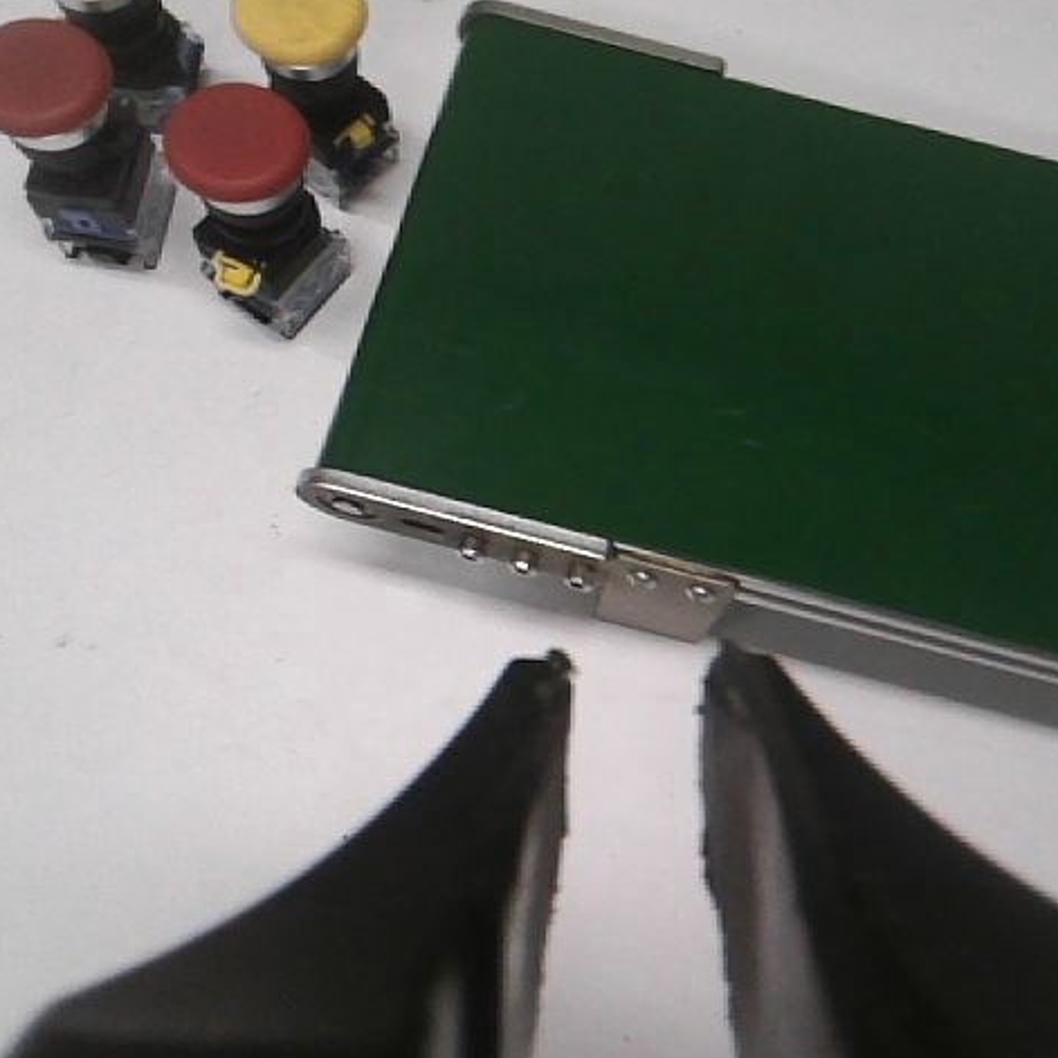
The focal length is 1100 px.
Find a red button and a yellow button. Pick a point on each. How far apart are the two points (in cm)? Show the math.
Red button: at (37, 75), depth ~ 30.5 cm
Yellow button: at (290, 23), depth ~ 32.3 cm
Difference in the image plane ~ 6.7 cm
Depth difference = 32.3 - 30.5 = 1.8 cm
Total distance = sqrt(difference in the image plane**2 + depth difference**2) = sqrt(6.7**2 + 1.8**2) = 6.9 cm
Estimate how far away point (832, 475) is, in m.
0.29
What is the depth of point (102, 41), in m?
0.35
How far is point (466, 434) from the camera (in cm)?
28.8
